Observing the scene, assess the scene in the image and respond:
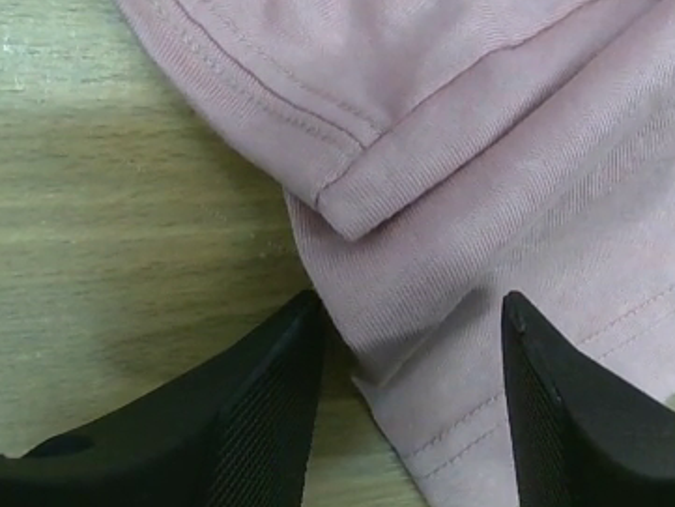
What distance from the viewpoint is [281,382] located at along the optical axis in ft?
0.353

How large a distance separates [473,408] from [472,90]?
3.02 inches

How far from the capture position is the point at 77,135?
14.1 cm

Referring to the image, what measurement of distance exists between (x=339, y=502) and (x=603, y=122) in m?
0.099

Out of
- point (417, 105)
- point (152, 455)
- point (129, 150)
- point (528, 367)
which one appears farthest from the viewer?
point (129, 150)

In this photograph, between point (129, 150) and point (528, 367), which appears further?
point (129, 150)

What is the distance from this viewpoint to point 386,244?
12.2 centimetres

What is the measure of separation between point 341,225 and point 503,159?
1.15 inches

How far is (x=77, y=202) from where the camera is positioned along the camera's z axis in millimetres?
143

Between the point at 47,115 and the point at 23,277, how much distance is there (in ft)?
0.099

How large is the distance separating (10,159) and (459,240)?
82mm

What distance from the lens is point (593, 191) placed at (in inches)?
5.44

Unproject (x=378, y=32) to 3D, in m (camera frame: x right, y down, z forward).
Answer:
(0.008, -0.042, 0.137)

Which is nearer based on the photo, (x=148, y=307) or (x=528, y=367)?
(x=528, y=367)

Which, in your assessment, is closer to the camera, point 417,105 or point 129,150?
point 417,105

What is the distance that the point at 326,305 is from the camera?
0.125m

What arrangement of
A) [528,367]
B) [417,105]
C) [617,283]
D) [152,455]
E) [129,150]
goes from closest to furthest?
[152,455], [528,367], [417,105], [129,150], [617,283]

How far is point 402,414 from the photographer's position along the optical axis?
0.530 ft

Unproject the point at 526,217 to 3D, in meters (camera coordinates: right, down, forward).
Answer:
(0.032, -0.006, 0.122)

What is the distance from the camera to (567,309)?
166mm

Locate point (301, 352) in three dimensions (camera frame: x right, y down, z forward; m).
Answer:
(-0.005, 0.016, 0.122)

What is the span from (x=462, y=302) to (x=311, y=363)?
4.3cm

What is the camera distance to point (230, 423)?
0.088 m
